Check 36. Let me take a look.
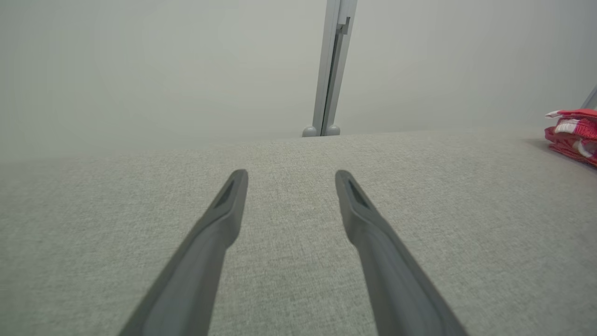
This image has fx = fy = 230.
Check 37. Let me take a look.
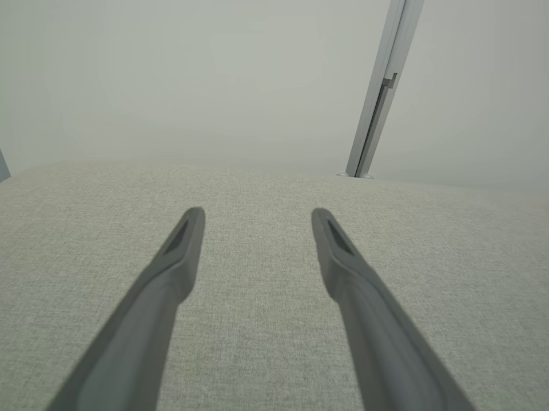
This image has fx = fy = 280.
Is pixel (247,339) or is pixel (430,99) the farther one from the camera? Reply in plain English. Between pixel (247,339) and pixel (430,99), the one lying at greater depth is pixel (430,99).
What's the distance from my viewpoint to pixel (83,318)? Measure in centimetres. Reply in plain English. From where the picture was taken, pixel (83,318) is about 19.8 centimetres away.
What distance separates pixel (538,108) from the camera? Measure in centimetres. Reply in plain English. The estimated depth of pixel (538,108) from the camera is 67.5 centimetres.
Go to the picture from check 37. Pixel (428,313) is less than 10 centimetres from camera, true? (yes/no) no
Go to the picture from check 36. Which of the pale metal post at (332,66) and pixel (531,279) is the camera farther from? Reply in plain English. For the pale metal post at (332,66) versus pixel (531,279), the deeper object is the pale metal post at (332,66).
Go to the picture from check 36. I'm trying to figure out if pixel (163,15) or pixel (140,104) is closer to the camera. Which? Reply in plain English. Of pixel (163,15) and pixel (140,104), nearest the camera position is pixel (163,15).
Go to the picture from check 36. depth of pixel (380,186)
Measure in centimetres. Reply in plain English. The z-distance from the camera to pixel (380,186) is 22.8 centimetres.
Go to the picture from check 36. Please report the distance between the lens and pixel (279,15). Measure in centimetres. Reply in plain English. From the lens, pixel (279,15) is about 45.2 centimetres away.
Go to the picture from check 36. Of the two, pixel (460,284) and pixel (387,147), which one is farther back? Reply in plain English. Depth comparison of pixel (460,284) and pixel (387,147): the farther is pixel (387,147).
